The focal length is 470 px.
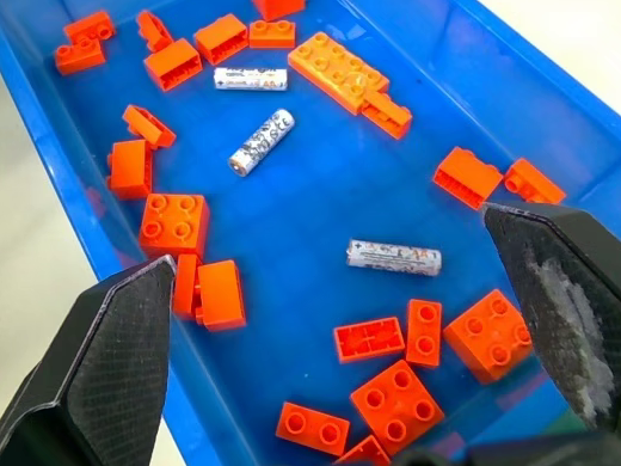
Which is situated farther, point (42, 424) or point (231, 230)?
point (231, 230)

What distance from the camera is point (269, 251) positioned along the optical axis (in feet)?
0.780

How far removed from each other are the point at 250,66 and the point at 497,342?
0.209 metres

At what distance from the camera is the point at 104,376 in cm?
6.7

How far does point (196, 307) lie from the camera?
0.724 feet

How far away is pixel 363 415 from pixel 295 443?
31 mm

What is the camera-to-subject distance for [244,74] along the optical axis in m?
0.279

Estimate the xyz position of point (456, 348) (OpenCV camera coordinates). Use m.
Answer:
(0.065, 0.052, 0.216)

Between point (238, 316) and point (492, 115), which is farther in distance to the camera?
point (492, 115)

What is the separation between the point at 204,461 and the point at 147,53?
0.808 feet

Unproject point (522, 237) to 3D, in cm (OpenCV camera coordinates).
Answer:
(3.9, 0.1, 8.8)

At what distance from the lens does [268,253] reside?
237 mm

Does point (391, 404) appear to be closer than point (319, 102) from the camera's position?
Yes

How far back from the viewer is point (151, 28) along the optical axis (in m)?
0.294

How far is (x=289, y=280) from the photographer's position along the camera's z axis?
23.2cm

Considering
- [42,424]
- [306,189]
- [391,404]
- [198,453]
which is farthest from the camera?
[306,189]

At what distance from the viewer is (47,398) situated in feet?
0.189

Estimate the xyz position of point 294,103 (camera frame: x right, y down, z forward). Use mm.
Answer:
(-10, -77, 279)

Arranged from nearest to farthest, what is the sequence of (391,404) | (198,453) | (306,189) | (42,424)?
1. (42,424)
2. (198,453)
3. (391,404)
4. (306,189)

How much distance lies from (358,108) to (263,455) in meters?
0.187

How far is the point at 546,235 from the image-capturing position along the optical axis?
0.258ft

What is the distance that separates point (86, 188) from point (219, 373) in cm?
10.3

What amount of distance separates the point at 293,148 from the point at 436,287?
10.7 cm
